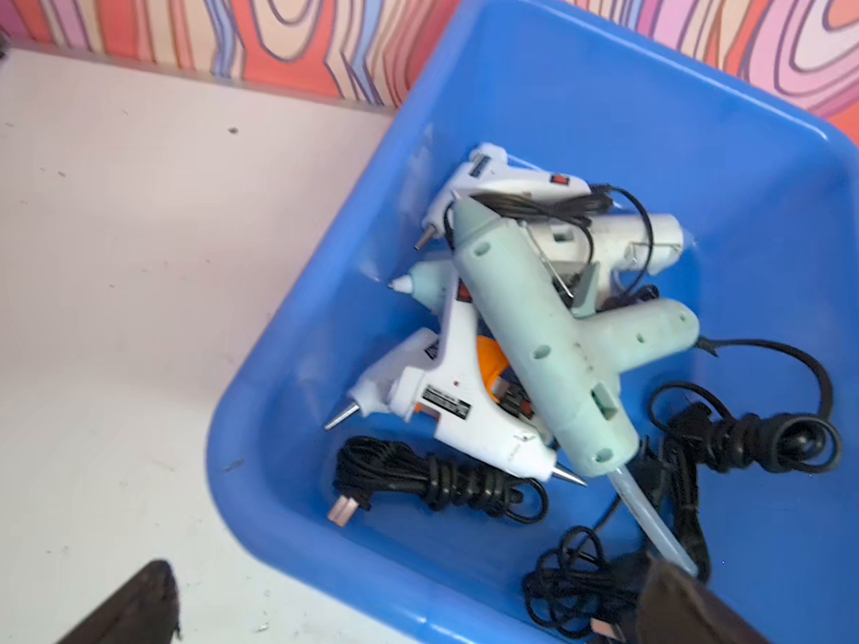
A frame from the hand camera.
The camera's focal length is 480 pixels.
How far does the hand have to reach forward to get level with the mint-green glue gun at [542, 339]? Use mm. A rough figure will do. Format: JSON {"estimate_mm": 165}
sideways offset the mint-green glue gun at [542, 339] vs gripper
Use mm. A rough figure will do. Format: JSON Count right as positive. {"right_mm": 73}
